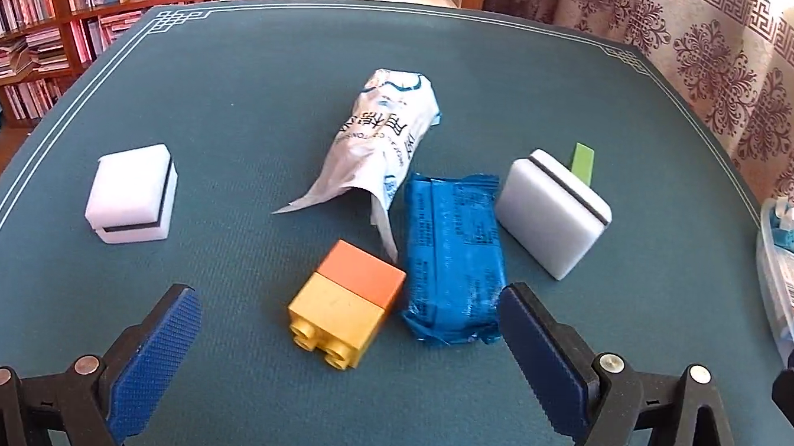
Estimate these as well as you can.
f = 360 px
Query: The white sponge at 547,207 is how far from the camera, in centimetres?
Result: 16.1 centimetres
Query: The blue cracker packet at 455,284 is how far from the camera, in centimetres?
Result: 14.8 centimetres
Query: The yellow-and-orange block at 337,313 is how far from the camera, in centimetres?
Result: 12.9 centimetres
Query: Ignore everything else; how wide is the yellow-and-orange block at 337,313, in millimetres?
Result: 33 millimetres
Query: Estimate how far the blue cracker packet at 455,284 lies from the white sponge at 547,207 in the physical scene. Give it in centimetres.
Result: 6.2 centimetres
